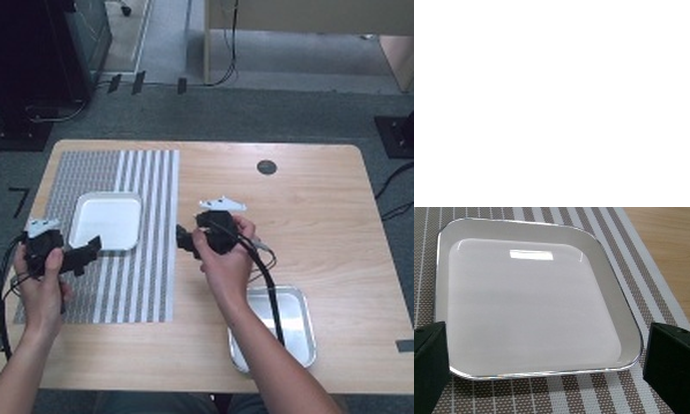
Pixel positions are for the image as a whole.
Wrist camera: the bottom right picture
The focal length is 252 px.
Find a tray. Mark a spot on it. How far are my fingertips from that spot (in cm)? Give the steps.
Where the fingertips would meet: pixel (546, 338), depth ≈ 11.4 cm
Tray: pixel (529, 295), depth ≈ 21.3 cm
Ahead = object depth − fingertip depth = 21.3 − 11.4 = 9.9 cm
Right of the fingertips ≈ -0.6 cm
Down from the fingertips ≈ -3.0 cm
Straight-line distance = √(ahead² + right² + down²) = √(9.9² + (-0.6)² + (-3.0)²) = 10.4 cm
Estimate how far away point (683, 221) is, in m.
0.341
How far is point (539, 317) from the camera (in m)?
0.203
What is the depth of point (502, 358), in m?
0.177
